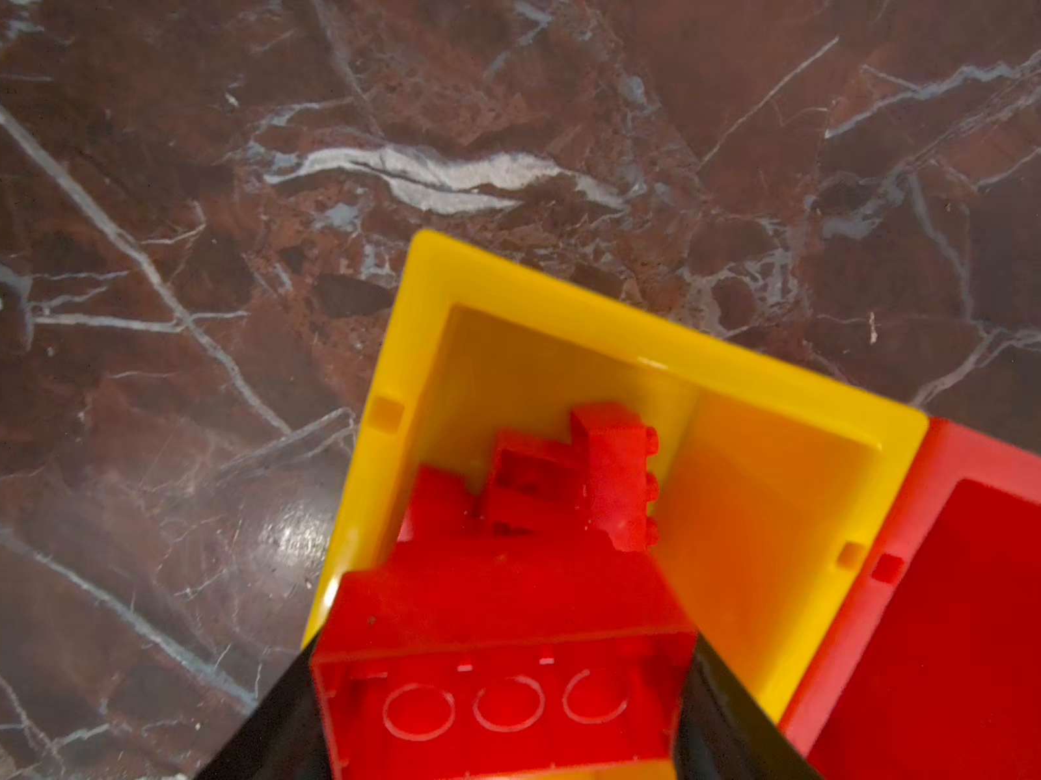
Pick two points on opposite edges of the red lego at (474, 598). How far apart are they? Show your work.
True size ≈ 6.1 cm
Edges: (330, 612), (664, 580)
Size in the image = sqrt((664 - 330)^2 + (612 - 580)^2) = 336 px
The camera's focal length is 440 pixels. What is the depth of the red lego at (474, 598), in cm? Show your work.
Depth = focal length * true size / size in the image = 440 * 6.1 / 336 = 8.0 cm
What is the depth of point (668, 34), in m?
0.146
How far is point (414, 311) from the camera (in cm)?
8.5
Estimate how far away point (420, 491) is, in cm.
15.9
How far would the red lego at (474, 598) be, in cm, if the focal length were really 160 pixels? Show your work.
Depth = focal length * true size / size in the image = 160 * 6.1 / 336 = 2.9 cm
